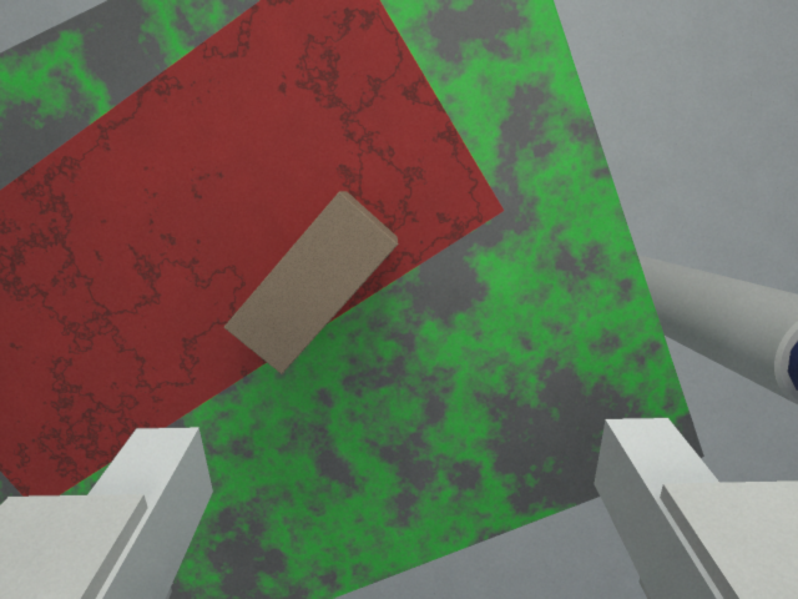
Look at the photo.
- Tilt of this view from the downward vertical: 12 deg
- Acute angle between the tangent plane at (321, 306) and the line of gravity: 90 deg
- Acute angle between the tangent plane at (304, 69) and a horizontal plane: 0 deg
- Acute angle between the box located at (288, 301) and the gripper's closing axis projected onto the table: 47 deg
